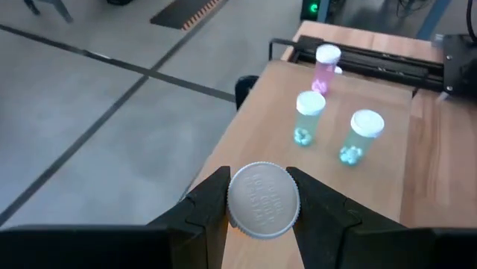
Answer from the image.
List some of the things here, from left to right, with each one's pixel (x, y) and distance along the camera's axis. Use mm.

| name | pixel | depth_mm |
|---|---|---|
| pink pill bottle | [327, 56] | 270 |
| black metal rail | [417, 73] | 513 |

